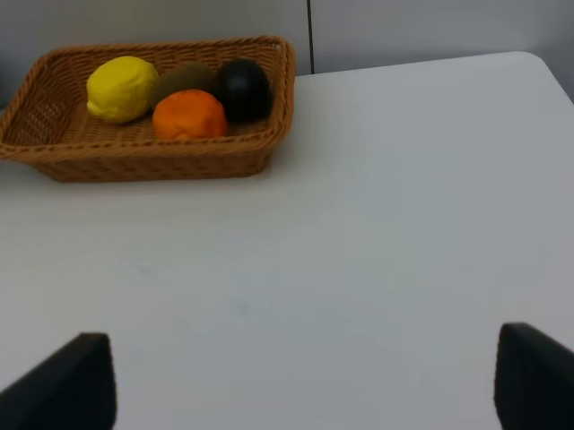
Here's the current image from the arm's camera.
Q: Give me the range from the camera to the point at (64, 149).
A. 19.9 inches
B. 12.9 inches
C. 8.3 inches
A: A
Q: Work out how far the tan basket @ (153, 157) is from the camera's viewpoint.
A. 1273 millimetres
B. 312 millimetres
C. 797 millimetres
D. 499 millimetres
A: D
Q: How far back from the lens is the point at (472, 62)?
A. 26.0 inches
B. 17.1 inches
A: A
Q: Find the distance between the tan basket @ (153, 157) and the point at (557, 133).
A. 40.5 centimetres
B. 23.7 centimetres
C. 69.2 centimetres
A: A
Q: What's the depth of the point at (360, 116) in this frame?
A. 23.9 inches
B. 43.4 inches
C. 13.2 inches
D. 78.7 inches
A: A
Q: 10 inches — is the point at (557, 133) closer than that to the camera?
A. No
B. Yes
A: A
